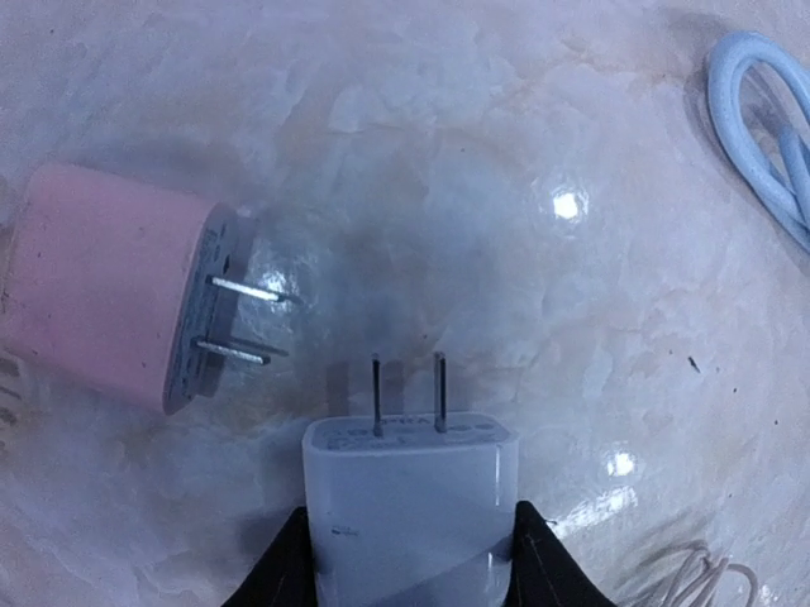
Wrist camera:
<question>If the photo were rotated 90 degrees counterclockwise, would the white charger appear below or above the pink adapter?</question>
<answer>above</answer>
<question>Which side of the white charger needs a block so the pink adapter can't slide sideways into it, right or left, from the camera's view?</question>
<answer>left</answer>
